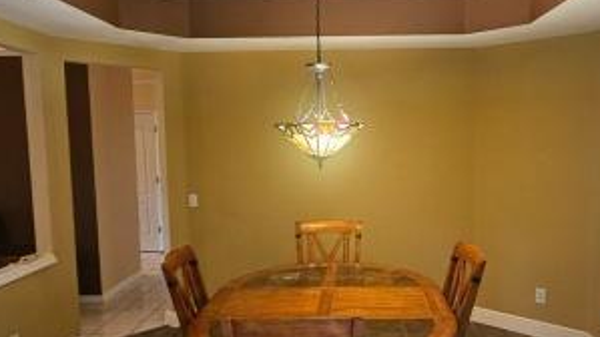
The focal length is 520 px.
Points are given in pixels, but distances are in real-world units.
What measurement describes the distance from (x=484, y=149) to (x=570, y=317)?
4.77 feet

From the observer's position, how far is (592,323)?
3554mm

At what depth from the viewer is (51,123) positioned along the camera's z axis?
12.1 feet

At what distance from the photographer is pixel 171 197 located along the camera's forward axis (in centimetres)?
442

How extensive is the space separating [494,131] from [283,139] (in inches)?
68.1

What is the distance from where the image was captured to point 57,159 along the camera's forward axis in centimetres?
375

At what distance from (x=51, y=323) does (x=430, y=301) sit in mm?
2651

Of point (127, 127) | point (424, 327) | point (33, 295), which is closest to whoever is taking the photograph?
point (424, 327)

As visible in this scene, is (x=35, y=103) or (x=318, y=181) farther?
(x=318, y=181)

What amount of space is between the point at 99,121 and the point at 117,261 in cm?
146

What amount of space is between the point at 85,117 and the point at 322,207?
2.43 meters

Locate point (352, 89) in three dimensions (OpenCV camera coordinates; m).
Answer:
(0.45, -0.64, 4.32)

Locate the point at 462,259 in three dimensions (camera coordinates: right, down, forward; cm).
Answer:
(91, 51, 282)

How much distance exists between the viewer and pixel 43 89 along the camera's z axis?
143 inches

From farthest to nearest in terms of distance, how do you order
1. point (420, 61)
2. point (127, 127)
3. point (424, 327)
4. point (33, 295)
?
point (127, 127)
point (420, 61)
point (33, 295)
point (424, 327)

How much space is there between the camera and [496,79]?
4.08 meters

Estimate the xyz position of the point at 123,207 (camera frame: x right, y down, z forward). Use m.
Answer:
(-1.85, 0.43, 5.76)

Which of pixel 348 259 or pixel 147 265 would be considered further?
pixel 147 265

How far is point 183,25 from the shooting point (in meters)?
3.89

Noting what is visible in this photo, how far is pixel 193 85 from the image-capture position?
14.6 feet

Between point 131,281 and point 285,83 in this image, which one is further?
point 131,281

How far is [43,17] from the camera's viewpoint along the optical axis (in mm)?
3236

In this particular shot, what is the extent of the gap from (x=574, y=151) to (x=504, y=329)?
1540 mm
